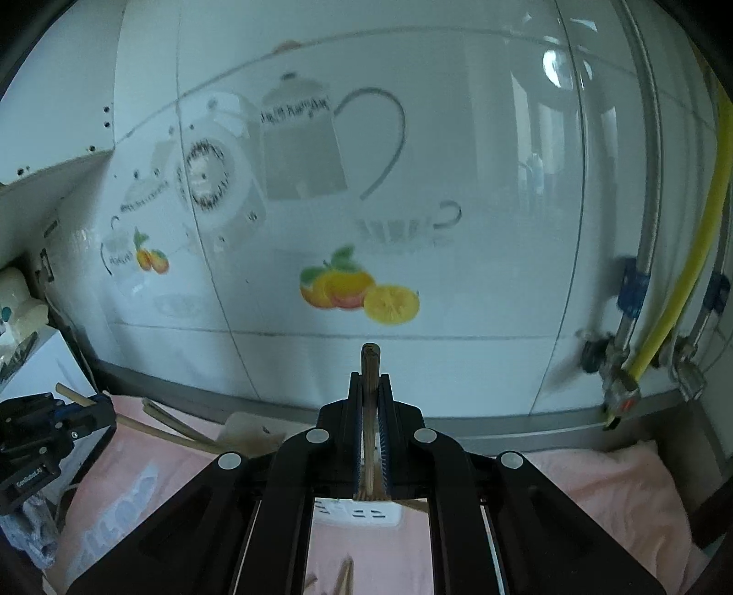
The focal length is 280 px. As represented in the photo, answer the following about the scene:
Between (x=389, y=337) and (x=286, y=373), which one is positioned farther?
(x=286, y=373)

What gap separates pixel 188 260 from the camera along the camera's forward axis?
9.70 inches

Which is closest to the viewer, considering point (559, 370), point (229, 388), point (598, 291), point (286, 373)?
point (598, 291)

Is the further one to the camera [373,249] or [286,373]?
[286,373]

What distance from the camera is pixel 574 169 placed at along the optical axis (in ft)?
0.47

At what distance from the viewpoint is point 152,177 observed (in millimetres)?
203

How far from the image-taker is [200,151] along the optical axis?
7.33 inches

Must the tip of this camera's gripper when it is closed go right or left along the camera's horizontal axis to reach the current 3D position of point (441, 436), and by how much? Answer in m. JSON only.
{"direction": "right", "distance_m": 0.022}

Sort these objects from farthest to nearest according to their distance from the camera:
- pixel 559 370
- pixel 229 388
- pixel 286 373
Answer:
pixel 229 388
pixel 286 373
pixel 559 370

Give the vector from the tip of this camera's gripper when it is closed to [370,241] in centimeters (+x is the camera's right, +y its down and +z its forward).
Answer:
(0.2, -8.9, 7.8)

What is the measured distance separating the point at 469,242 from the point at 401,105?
110 mm

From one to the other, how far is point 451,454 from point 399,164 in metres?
0.18

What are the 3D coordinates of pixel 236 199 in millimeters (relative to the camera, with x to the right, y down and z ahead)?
(-109, -94, 206)

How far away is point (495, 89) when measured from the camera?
0.13m

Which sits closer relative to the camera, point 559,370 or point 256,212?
point 256,212

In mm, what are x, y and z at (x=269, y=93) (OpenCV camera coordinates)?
(-73, -165, 157)

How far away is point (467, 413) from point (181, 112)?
42.2 cm

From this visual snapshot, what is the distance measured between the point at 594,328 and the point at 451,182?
7.55 inches

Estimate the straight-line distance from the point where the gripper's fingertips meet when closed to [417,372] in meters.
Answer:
0.14

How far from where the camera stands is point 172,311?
0.29m

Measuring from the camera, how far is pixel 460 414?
0.29 meters

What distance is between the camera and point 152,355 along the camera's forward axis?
35.4 cm

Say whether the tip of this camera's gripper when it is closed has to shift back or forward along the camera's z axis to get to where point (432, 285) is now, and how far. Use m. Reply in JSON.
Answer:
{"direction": "forward", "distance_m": 0.087}

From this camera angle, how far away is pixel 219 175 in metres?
0.20

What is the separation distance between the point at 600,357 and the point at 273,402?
376 millimetres

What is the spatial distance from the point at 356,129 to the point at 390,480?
0.652 ft

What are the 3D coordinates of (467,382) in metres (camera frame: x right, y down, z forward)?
(0.100, 0.071, 0.260)
